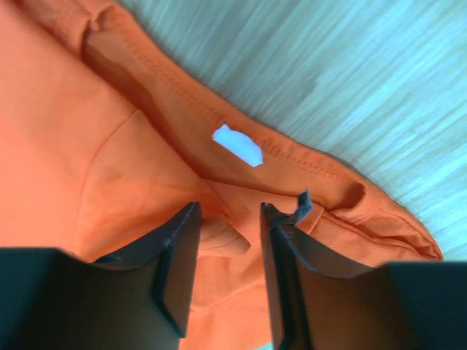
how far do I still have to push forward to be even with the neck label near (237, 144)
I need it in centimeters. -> 1.8
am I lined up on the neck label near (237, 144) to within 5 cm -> Yes
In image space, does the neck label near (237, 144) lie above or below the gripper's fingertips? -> Above
